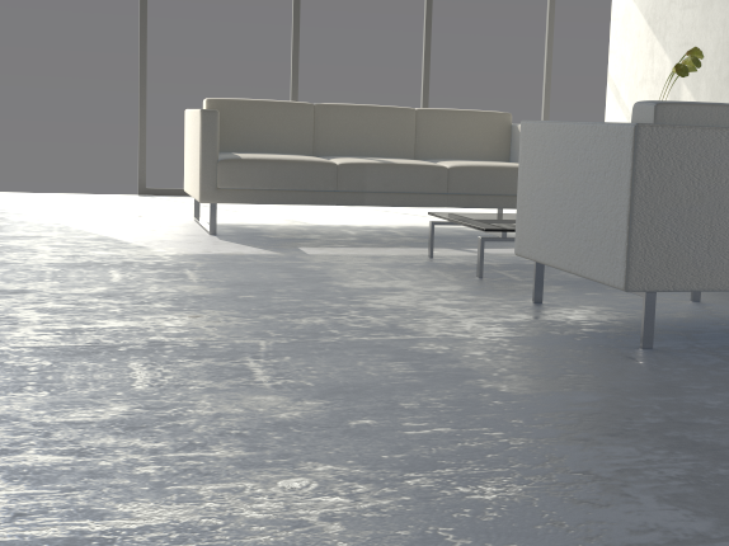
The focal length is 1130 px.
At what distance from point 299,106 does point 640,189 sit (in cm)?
341

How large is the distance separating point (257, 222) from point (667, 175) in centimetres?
355

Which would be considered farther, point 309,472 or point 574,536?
point 309,472

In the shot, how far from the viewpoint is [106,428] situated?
207cm

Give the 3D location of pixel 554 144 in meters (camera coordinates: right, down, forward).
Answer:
(0.57, -0.38, 3.33)

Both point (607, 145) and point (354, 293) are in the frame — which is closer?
point (607, 145)

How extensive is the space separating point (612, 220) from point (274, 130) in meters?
3.32

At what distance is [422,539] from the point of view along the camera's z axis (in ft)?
5.10

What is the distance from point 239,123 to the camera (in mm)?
5965

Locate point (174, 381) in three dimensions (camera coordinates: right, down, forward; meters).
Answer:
(-0.40, 0.23, 2.45)

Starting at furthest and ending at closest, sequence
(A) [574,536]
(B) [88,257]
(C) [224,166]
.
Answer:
(C) [224,166] > (B) [88,257] > (A) [574,536]

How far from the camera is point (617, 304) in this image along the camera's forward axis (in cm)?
370

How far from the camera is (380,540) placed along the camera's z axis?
5.08 ft

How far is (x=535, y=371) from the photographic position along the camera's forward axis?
8.64ft

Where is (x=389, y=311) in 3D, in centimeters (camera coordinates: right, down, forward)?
(8, 12, 341)

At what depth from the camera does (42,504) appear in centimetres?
167

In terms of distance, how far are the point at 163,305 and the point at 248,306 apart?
25cm

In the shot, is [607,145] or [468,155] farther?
[468,155]

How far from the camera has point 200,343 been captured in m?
2.86

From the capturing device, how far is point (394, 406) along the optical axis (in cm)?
227

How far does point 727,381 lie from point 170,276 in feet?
6.93

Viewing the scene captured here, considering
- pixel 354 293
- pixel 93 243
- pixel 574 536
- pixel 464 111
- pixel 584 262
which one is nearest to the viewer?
pixel 574 536

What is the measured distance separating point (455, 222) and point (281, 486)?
2848 millimetres
